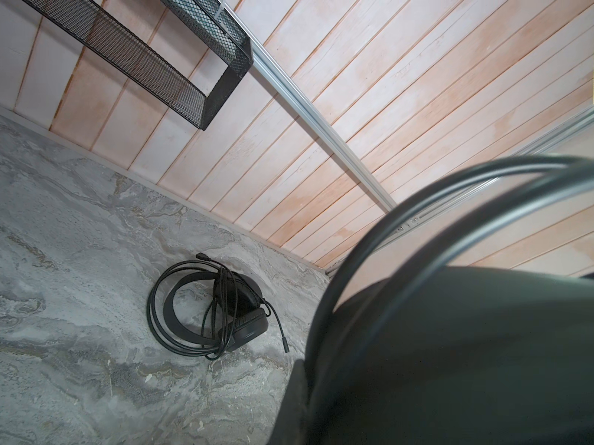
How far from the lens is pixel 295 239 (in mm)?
896

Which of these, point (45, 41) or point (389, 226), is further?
point (45, 41)

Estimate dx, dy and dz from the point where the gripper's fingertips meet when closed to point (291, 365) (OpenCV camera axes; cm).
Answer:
(-1.7, 29.1, 54.5)

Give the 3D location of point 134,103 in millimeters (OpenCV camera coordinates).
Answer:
(-318, -219, 522)

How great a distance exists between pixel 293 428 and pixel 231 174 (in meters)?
0.653

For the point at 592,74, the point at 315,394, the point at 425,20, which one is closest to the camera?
the point at 315,394

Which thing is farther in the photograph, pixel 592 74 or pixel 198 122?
pixel 592 74

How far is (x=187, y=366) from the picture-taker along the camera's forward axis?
18.11 inches

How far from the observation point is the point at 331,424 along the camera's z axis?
0.202 feet

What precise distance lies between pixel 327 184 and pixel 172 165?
40.8 centimetres

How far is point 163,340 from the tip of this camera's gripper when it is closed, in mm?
461

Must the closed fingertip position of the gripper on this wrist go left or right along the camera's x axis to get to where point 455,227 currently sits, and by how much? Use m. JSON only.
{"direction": "right", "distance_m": 0.031}

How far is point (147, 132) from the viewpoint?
1.854ft

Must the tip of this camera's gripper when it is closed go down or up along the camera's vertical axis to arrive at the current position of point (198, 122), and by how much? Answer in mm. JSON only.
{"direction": "up", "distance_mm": 200}

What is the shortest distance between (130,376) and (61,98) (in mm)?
482

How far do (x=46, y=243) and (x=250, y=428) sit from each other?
1.504 feet

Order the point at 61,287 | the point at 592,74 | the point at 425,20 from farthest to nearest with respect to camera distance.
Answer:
the point at 592,74 > the point at 425,20 > the point at 61,287

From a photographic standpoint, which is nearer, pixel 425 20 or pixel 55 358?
pixel 55 358

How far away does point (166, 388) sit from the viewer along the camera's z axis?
42.0 cm

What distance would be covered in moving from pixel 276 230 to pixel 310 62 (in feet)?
1.576

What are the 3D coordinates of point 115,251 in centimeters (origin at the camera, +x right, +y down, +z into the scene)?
(-33.0, 5.0, 47.8)

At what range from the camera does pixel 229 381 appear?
50.2 cm

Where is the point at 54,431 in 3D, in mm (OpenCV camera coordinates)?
(-295, 239, 316)

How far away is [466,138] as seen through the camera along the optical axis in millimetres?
695

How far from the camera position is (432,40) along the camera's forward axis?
51.8cm

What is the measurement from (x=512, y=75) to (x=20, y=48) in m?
0.985

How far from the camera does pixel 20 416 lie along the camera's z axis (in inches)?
12.00
